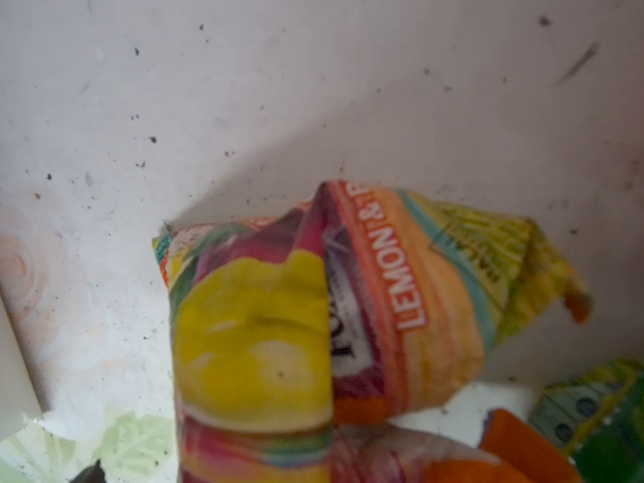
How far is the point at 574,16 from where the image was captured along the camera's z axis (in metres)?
0.112

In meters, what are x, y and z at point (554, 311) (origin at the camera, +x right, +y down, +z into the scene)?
(0.068, 0.021, 0.117)

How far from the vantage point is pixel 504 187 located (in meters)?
0.117

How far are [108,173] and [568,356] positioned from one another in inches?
6.66

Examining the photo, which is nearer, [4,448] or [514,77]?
[514,77]

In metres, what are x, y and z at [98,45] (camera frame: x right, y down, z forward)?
(-0.083, -0.068, 0.130)

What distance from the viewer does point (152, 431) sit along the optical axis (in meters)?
0.140

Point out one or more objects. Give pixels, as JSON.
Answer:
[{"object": "lemon-print packet", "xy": [266, 358]}]

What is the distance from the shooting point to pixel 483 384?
121 mm

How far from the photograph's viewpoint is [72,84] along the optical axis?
0.436ft

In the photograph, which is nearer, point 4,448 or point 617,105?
point 617,105

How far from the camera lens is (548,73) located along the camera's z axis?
0.373 ft

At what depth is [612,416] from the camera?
0.300ft

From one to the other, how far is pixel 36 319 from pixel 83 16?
0.119 metres

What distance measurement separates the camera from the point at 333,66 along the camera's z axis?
0.120 metres

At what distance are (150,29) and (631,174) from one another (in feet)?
0.504

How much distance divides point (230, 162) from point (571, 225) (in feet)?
0.349
